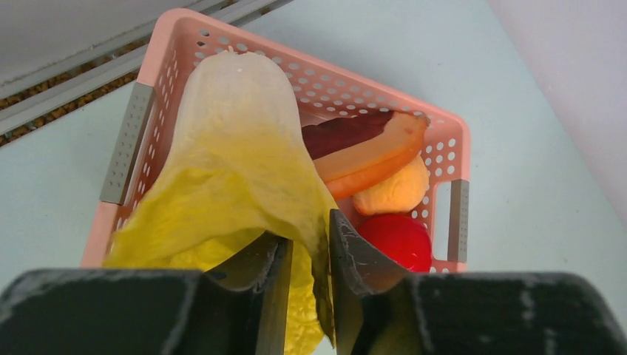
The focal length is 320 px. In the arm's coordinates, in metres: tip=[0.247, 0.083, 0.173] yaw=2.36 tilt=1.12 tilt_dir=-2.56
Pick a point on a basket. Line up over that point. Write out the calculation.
Basket: pixel (336, 94)
Spot straight below the gripper: (310, 216)
Gap right in the image ~ 0.073 m
Gap up in the image ~ 0.126 m
Image right, in the arm's axes = (cos(yaw), sin(yaw)) = (cos(2.36), sin(2.36)) = (-0.710, 0.704)
Image up, in the arm's axes = (-sin(yaw), cos(yaw)) = (-0.704, -0.710)
Move = gap right * image right + gap up * image up = 0.073 * (-0.710, 0.704) + 0.126 * (-0.704, -0.710) = (-0.141, -0.038) m
Goal = tip + move = (0.247, 0.083) + (-0.141, -0.038) = (0.106, 0.045) m
Distance to move = sqrt((-0.141)**2 + (-0.038)**2) = 0.146 m
Already lined up (within 0.02 m)? 0.146 >= 0.02, so no
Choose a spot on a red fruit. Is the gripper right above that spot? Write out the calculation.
Red fruit: pixel (406, 232)
Spot straight below the gripper: (310, 216)
Gap right in the image ~ 0.132 m
Gap up in the image ~ -0.005 m
Image right, in the arm's axes = (cos(yaw), sin(yaw)) = (cos(2.36), sin(2.36)) = (-0.710, 0.704)
Image up, in the arm's axes = (-sin(yaw), cos(yaw)) = (-0.704, -0.710)
Move = gap right * image right + gap up * image up = 0.132 * (-0.710, 0.704) + (-0.005) * (-0.704, -0.710) = (-0.090, 0.096) m
Goal = tip + move = (0.247, 0.083) + (-0.090, 0.096) = (0.157, 0.179) m
Distance to move = sqrt((-0.090)**2 + 0.096**2) = 0.132 m
Lined up (within 0.02 m)? 0.132 >= 0.02, so no
